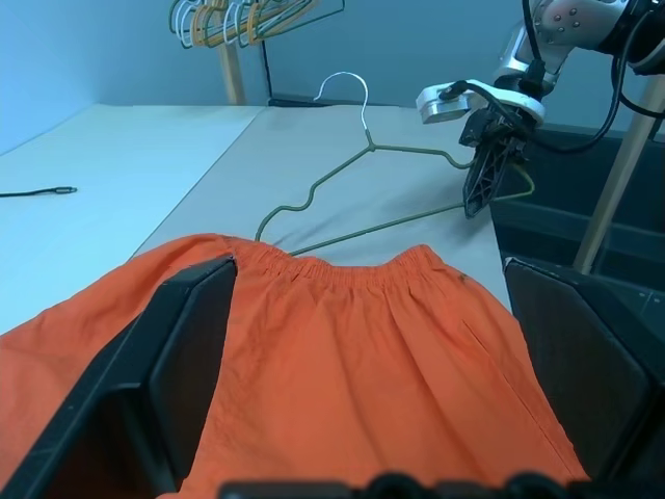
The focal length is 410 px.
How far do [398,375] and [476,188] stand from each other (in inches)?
8.59

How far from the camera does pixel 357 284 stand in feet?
1.198

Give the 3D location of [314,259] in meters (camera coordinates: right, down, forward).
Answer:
(-0.015, 0.008, 0.389)

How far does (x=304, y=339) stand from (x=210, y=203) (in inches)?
11.13

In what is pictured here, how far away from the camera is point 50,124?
2.542 ft

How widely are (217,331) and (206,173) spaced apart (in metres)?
0.543

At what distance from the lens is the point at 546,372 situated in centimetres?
8.8

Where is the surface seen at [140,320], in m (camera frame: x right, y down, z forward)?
(-0.033, 0.012, 0.072)

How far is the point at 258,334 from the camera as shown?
0.312 meters

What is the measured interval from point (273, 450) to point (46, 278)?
1.072 ft

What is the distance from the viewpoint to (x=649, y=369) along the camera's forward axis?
2.38 inches

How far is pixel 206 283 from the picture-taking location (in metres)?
0.083

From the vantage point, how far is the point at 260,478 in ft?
0.777

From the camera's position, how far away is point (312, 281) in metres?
0.362

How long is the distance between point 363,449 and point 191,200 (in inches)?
15.59

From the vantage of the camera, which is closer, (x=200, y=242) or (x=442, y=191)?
(x=200, y=242)

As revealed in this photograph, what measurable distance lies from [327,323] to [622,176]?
75.5 cm

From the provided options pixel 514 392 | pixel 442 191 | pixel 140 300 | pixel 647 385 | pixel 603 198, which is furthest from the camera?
pixel 603 198

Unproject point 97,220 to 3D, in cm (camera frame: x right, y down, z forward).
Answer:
(-29.1, -3.8, 50.7)

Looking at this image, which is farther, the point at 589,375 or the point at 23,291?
the point at 23,291

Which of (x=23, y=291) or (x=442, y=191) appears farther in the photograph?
(x=442, y=191)

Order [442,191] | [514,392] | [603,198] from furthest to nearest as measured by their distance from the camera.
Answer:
[603,198] > [442,191] > [514,392]

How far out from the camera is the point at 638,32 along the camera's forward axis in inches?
14.16
